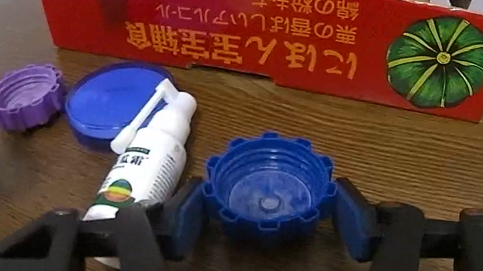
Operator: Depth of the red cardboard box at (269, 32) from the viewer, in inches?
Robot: Close to 8.5in.
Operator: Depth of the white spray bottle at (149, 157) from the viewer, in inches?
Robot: Close to 5.9in.
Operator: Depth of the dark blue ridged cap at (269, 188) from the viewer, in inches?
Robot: Close to 5.6in.
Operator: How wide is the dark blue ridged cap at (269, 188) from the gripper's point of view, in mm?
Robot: That'd be about 46mm.
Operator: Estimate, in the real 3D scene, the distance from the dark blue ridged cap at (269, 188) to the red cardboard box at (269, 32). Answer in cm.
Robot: About 10.1cm apart.
